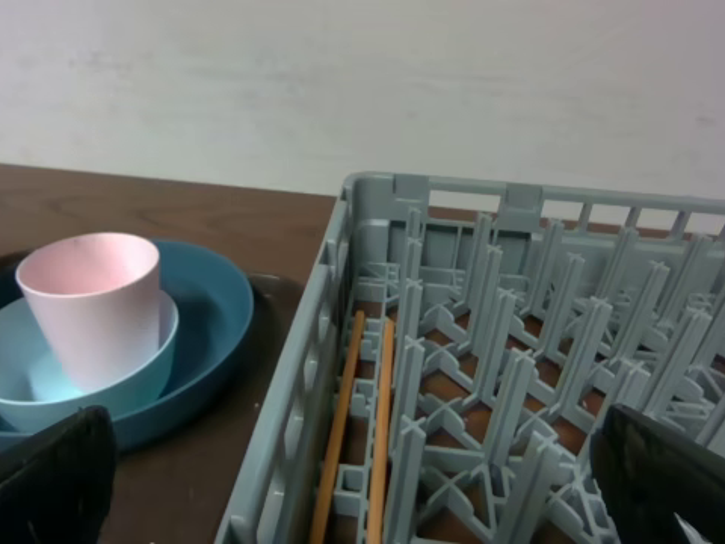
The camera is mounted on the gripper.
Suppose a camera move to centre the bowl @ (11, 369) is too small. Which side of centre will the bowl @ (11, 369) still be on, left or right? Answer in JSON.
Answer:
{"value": "left"}
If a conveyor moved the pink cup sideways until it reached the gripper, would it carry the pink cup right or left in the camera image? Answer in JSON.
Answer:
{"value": "right"}
